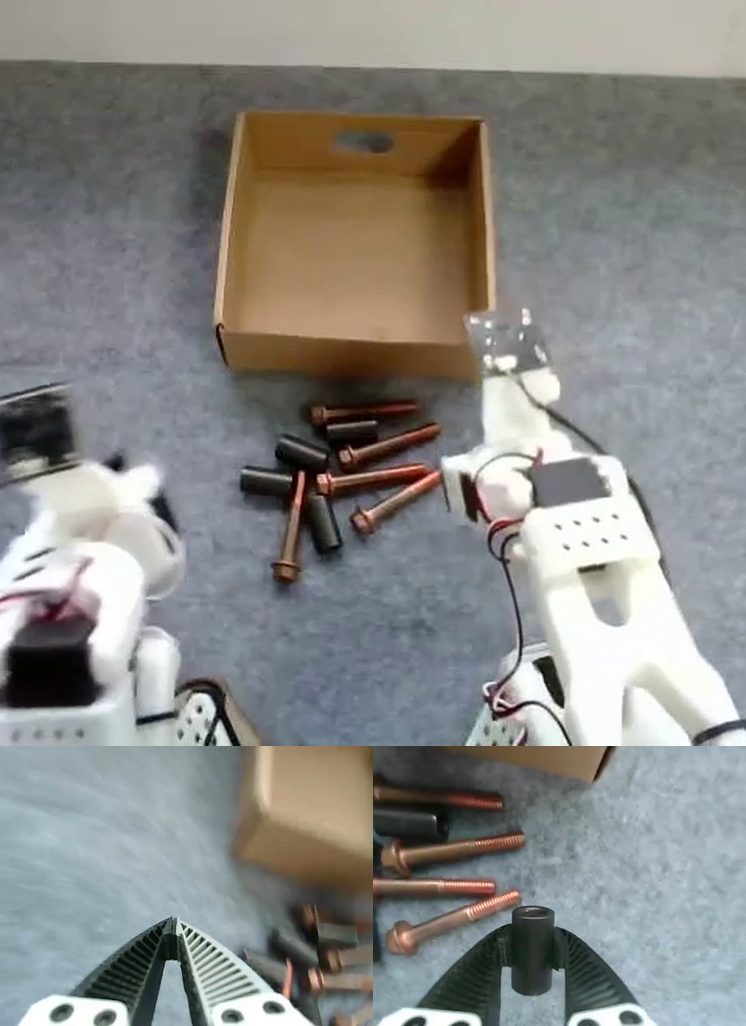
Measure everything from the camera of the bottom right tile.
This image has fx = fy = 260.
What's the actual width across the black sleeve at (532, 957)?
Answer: 0.7 inches
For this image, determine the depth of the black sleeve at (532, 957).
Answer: 4.4 inches
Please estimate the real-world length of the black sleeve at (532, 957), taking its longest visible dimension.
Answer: 1.5 inches
